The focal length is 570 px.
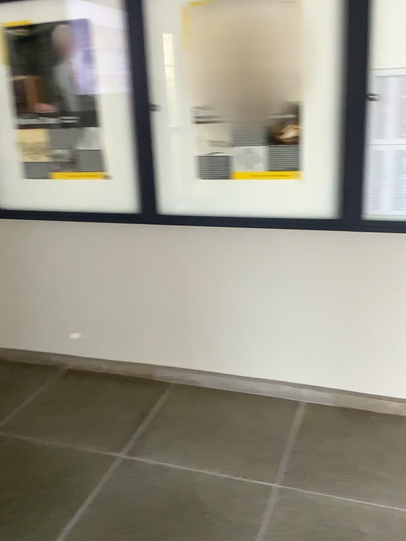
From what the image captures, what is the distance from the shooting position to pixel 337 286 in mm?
2674

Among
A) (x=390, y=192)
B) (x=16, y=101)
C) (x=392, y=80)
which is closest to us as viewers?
(x=392, y=80)

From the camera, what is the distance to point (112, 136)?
282cm

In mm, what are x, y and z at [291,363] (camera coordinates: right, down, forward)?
(441, 465, 2879)

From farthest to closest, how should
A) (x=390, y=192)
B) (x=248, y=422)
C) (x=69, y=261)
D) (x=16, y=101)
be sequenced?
1. (x=69, y=261)
2. (x=16, y=101)
3. (x=248, y=422)
4. (x=390, y=192)

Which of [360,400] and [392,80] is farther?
[360,400]

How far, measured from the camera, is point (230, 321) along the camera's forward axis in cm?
292

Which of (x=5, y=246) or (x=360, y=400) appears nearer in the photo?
(x=360, y=400)

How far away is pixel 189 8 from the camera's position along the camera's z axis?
8.09 feet

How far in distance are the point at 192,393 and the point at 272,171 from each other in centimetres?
120

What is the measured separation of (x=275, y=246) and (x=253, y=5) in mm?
1075

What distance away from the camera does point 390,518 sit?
6.82 feet

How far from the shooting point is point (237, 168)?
264 centimetres

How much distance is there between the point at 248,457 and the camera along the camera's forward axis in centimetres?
245

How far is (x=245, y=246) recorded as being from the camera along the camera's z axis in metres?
2.78

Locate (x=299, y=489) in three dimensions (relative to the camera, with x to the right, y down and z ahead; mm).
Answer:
(371, 842, 2243)

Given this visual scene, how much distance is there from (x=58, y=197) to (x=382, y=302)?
1745 mm

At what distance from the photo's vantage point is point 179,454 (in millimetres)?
2477

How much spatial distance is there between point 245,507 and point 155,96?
1.80 m

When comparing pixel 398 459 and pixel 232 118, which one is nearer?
pixel 398 459

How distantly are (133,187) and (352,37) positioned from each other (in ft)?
4.01

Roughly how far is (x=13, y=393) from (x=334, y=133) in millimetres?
2076

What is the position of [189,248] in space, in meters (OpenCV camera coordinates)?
(-0.07, -0.11, 2.88)
